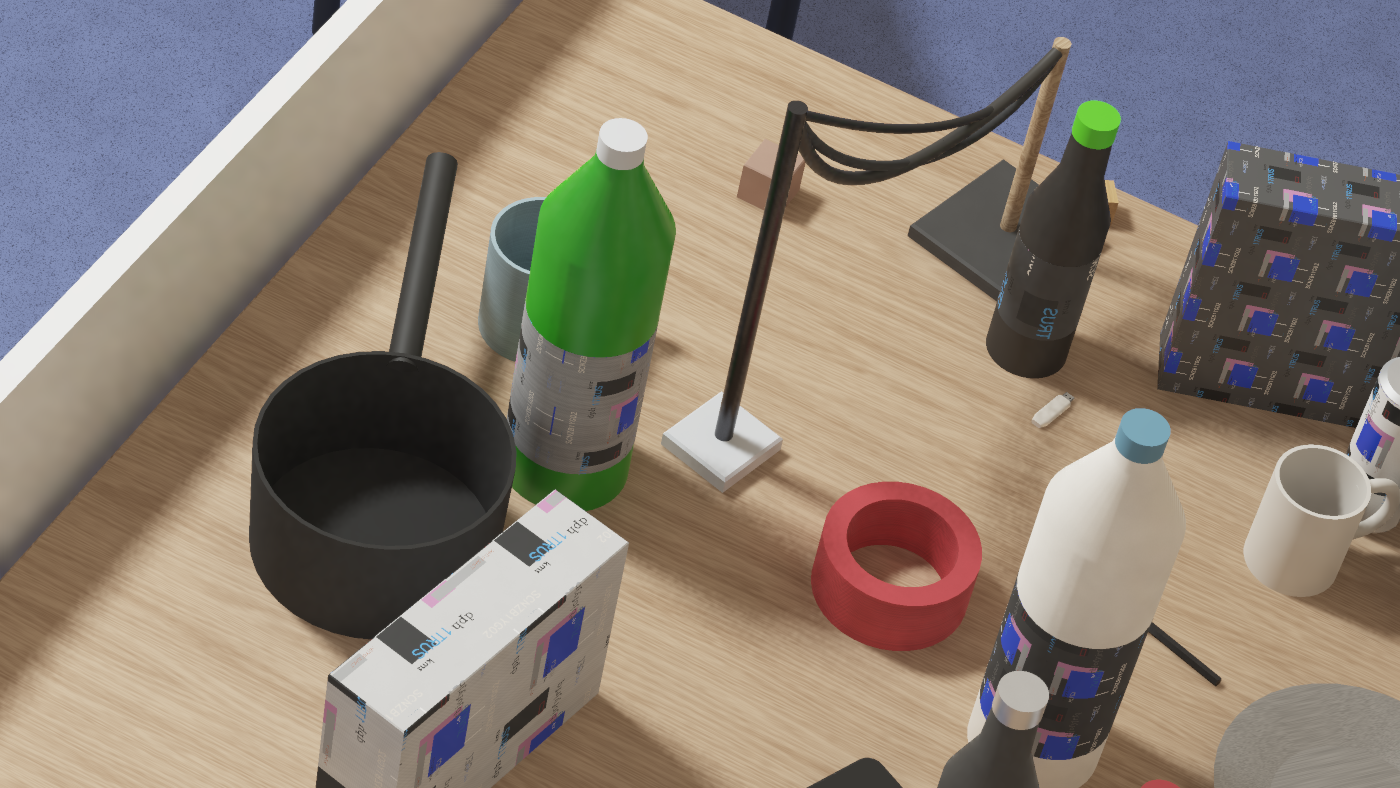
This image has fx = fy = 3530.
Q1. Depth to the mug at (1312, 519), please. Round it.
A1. 2.4 metres

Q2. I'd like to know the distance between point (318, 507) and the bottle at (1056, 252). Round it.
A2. 0.5 metres

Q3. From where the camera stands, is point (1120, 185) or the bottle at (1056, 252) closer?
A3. the bottle at (1056, 252)

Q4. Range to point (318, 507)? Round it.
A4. 2.3 metres

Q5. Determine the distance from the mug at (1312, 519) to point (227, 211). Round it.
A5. 0.8 metres

